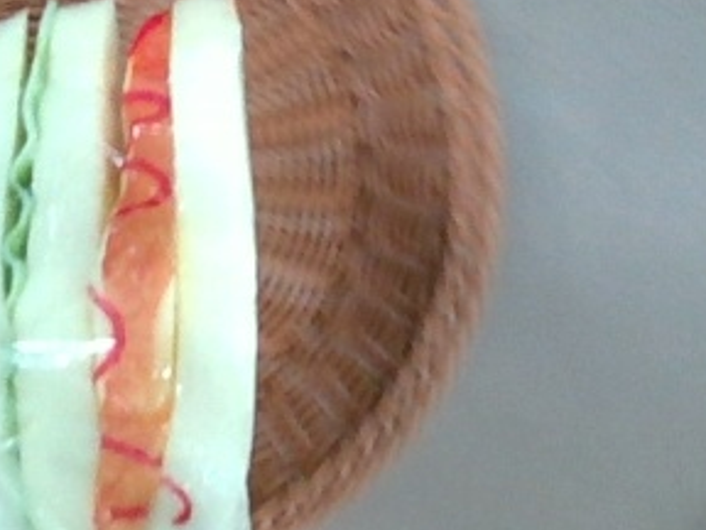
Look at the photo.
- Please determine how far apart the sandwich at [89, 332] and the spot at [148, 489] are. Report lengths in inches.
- Around 0.8 in.
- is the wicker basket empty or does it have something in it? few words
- Not empty, food in it
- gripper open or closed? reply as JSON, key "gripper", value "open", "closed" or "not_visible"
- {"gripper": "not_visible"}
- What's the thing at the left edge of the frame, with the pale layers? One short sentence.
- It's a sandwich with an orange-red filling and some green lettuce.
